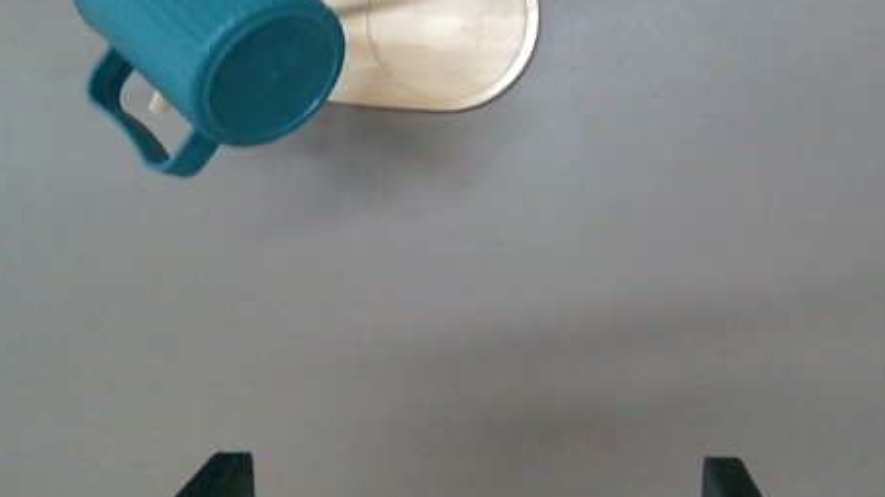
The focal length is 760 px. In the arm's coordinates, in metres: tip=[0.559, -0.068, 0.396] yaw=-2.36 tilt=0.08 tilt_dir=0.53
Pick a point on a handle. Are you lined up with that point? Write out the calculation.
Handle: pixel (194, 157)
Spot straight below the gripper: (557, 231)
Error right in the picture ≈ -0.178 m
Error up in the picture ≈ 0.064 m
Picture right, in the arm's axes = (cos(yaw), sin(yaw)) = (cos(-2.36), sin(-2.36)) = (-0.710, -0.704)
Picture up, in the arm's axes = (-sin(yaw), cos(yaw)) = (0.704, -0.710)
Move = error right × picture right + error up × picture up = -0.178 × (-0.710, -0.704) + 0.064 × (0.704, -0.710) = (0.171, 0.080) m
Goal = tip + move = (0.559, -0.068) + (0.171, 0.080) = (0.730, 0.012) m
Distance to move = √(0.171² + 0.080²) = 0.189 m
Lined up (within 0.02 m)? 0.189 ≥ 0.02, so no
